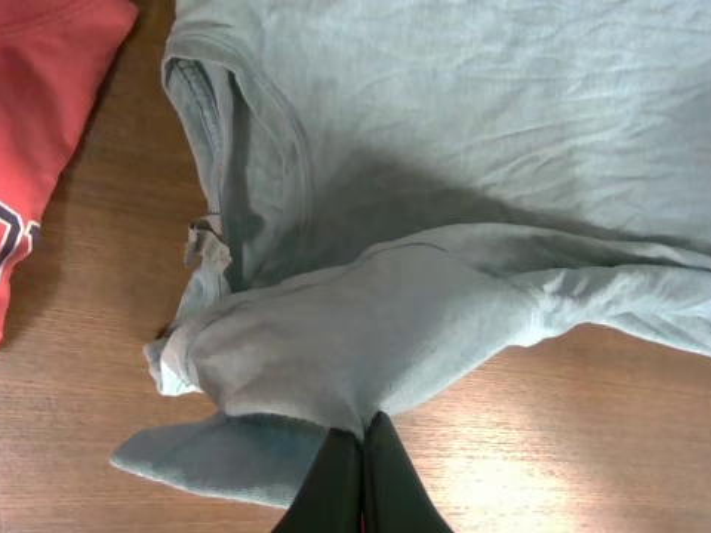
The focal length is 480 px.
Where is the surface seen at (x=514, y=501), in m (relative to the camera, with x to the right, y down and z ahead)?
(0.124, 0.184, 0.370)

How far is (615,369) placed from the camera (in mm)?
369

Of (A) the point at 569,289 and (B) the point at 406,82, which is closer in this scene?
(B) the point at 406,82

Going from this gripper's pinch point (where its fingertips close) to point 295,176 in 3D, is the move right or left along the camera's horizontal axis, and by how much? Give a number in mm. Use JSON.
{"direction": "left", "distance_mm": 37}

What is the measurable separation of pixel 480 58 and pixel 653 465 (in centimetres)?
36.1

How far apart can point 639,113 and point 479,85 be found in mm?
126

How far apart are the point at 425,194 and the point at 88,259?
0.202 meters

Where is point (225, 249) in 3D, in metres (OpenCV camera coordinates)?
(-0.074, -0.010, 0.275)

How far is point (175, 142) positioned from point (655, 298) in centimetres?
34.3

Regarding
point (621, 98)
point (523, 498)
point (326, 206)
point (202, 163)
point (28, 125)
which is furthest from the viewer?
point (523, 498)

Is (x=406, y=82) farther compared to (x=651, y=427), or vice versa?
(x=651, y=427)

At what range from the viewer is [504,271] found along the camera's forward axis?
1.051 feet

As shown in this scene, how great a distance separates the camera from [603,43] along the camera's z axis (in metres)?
0.316

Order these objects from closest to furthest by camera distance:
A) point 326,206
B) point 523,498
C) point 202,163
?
point 202,163
point 326,206
point 523,498

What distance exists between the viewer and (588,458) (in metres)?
0.379

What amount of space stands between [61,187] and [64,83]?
5.4 cm

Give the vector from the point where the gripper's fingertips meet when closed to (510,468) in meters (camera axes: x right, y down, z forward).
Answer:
(0.117, 0.121, 0.268)

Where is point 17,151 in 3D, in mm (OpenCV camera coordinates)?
(-162, -55, 233)

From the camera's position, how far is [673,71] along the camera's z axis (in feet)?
1.094

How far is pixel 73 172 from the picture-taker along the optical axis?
0.856 feet

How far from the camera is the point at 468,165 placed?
0.311m

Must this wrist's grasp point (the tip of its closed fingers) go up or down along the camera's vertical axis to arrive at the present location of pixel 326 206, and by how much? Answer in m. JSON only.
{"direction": "up", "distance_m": 0.070}

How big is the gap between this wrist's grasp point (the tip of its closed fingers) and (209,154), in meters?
0.219

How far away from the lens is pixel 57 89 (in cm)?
23.8

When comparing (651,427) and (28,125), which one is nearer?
(28,125)

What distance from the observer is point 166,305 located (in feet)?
0.933
